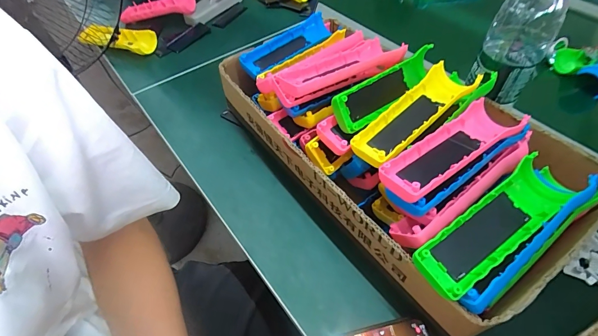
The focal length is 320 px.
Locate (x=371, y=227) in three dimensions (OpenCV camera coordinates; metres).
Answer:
(0.063, 0.052, 0.282)

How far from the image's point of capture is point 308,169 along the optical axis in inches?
13.17

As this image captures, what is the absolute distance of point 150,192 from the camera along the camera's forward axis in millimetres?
328

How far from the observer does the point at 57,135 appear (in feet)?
0.747

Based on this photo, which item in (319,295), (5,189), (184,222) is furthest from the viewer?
(184,222)

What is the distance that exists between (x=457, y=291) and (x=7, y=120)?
306 mm

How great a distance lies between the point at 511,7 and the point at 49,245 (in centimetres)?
47.8

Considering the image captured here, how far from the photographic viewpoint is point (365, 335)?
289 millimetres

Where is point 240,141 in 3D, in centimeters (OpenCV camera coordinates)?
(-8.2, -3.7, 45.9)

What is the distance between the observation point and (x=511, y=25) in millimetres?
366

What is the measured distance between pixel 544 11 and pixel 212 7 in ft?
1.920

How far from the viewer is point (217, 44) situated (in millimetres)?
626

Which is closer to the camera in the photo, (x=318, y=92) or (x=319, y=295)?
(x=319, y=295)

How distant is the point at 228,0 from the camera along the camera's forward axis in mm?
706

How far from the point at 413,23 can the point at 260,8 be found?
18.10 inches

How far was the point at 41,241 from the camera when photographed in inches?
9.24

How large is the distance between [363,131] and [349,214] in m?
0.083

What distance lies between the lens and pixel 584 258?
33.1 cm

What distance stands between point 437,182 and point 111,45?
2.050ft

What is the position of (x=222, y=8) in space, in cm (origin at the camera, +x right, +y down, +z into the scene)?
(-16.5, -34.2, 69.5)

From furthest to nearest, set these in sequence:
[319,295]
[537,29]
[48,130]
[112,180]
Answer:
[537,29] > [319,295] > [112,180] > [48,130]

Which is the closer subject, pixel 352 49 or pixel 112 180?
pixel 112 180

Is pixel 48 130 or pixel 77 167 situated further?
pixel 77 167
